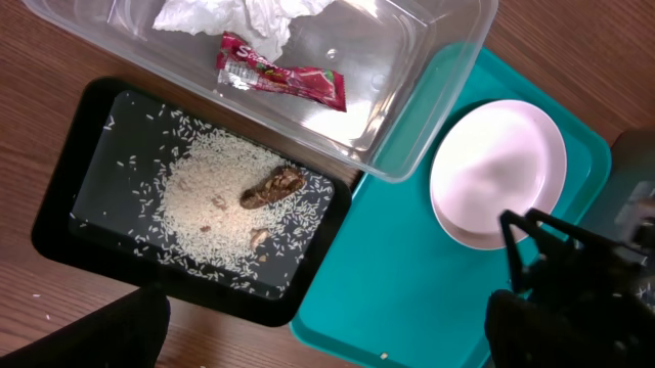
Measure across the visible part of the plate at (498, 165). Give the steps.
Physical size ≈ 18.2 cm
Edge pixels: (436, 215), (557, 127)
Apparent size = √((557 − 436)² + (215 − 127)²) = 150 px
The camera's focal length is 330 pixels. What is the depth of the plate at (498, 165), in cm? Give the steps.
Depth = focal length × physical size ÷ apparent size = 330 × 18.2 ÷ 150 = 40.0 cm
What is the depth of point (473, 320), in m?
0.471
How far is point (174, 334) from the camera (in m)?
0.391
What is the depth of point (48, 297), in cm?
35.9
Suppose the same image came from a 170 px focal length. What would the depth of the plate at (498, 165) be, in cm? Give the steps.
Depth = focal length × physical size ÷ apparent size = 170 × 18.2 ÷ 150 = 20.6 cm
